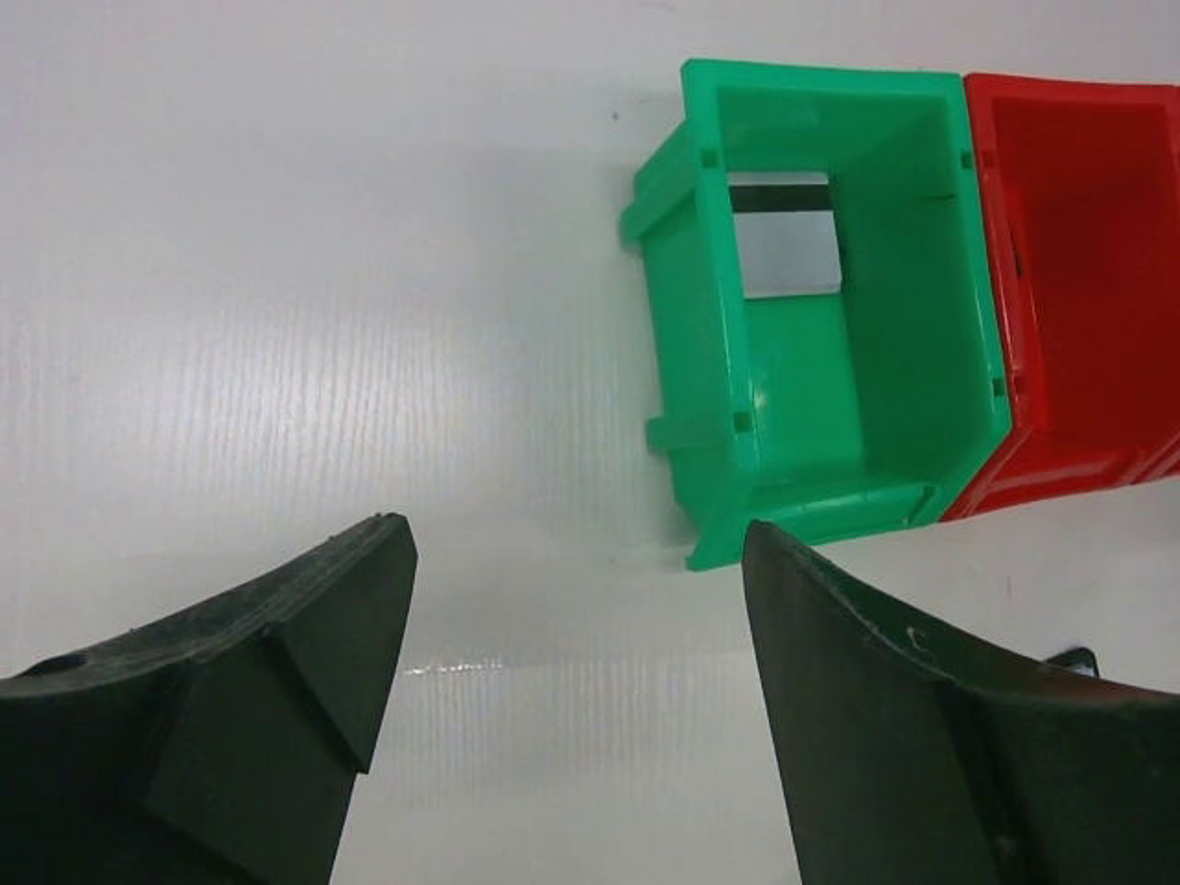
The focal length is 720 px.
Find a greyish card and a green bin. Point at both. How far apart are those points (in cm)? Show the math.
Greyish card: at (790, 244), depth ≈ 32.8 cm
Green bin: at (867, 445), depth ≈ 33.4 cm
Gap across the image ≈ 9.9 cm
Depth gap = 33.4 - 32.8 = 0.6 cm
Distance = √(gap across the image² + depth gap²) = √(9.9² + 0.6²) = 9.9 cm
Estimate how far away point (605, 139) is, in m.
0.315
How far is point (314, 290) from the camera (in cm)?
27.7
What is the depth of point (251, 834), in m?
0.082
